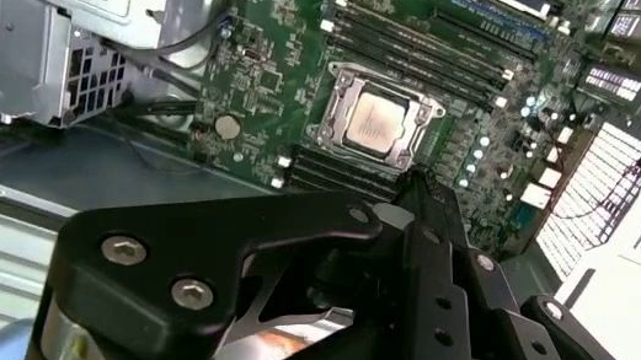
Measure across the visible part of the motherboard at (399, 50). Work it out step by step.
Physical span: about 28.3 cm
Edge pixels: (238, 3), (573, 102)
Span in the image = sqrt((573 - 238)^2 + (102 - 3)^2) = 349 px
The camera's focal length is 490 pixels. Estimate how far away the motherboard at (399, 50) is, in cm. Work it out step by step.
Depth = focal length * physical span / span in the image = 490 * 28.3 / 349 = 39.7 cm
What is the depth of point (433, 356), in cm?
7.9
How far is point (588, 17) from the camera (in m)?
0.381
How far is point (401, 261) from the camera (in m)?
0.108
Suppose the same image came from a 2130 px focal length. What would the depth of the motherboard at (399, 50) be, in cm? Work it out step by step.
Depth = focal length * physical span / span in the image = 2130 * 28.3 / 349 = 172.7 cm
